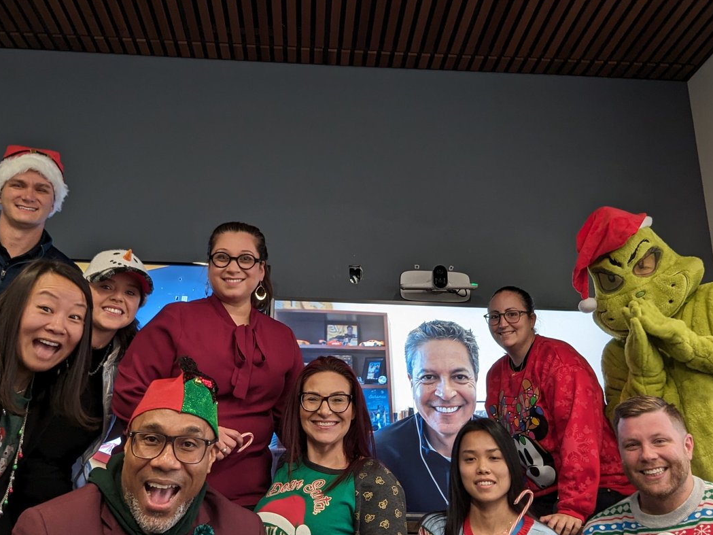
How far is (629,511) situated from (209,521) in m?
1.22

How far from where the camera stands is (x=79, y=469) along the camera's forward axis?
2.13 m

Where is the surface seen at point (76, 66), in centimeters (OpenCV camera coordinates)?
(-150, -107, 368)

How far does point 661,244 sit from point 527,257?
101 centimetres

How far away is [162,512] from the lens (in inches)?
63.6

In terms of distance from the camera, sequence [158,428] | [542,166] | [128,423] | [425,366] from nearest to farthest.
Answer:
[158,428] → [128,423] → [425,366] → [542,166]

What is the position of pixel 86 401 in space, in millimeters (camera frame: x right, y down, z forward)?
(-820, 407, 2112)

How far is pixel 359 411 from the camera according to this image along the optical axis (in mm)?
2213

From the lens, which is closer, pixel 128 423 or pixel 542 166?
pixel 128 423

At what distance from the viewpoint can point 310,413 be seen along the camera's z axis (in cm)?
214

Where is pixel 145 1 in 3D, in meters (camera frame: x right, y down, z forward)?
(-1.01, -1.28, 3.32)

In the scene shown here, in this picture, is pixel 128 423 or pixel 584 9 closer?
pixel 128 423

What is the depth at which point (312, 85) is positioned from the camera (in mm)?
3785

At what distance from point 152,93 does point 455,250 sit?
1803mm

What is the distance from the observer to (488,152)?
378 cm

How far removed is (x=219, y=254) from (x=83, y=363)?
1.75 ft

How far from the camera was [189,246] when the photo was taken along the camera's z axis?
3452mm

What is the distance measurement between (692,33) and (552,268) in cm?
140

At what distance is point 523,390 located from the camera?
2590mm

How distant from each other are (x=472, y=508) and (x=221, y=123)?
238cm

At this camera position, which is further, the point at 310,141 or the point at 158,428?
the point at 310,141

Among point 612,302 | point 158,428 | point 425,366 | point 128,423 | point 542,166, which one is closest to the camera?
point 158,428

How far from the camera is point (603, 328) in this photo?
8.96 ft
